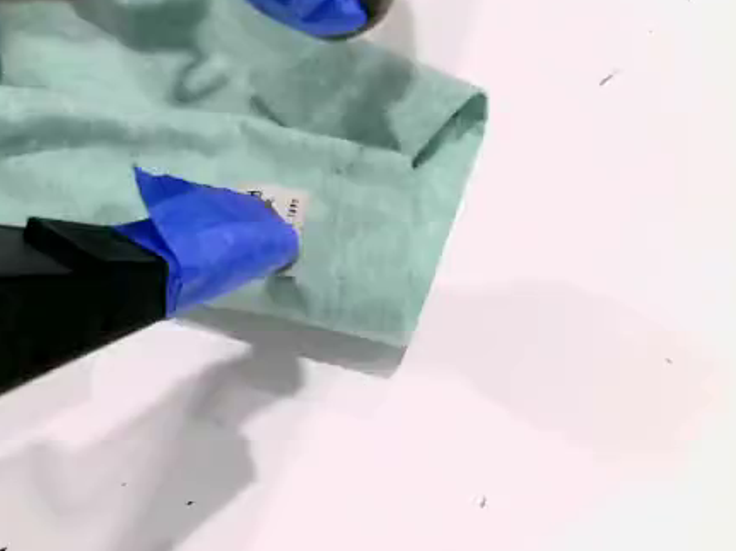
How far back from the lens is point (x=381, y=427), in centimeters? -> ~16.8 cm
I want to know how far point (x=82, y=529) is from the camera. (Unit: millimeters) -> ~152 mm
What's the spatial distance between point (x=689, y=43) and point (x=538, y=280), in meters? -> ~0.103 m
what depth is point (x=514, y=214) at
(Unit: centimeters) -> ~19.4 cm
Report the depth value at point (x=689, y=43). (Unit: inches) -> ~8.9 in
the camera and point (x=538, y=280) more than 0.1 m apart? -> yes
